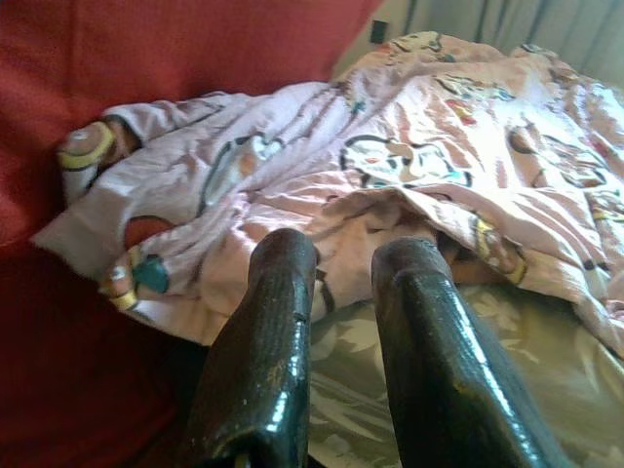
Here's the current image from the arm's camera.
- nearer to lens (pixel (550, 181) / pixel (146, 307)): pixel (146, 307)
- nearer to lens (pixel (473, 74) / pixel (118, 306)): pixel (118, 306)
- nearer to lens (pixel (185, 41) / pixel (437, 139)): pixel (185, 41)
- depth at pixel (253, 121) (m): 0.52
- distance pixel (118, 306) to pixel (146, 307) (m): 0.03
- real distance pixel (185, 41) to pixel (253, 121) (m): 0.12
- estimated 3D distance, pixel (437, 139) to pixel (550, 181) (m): 0.19
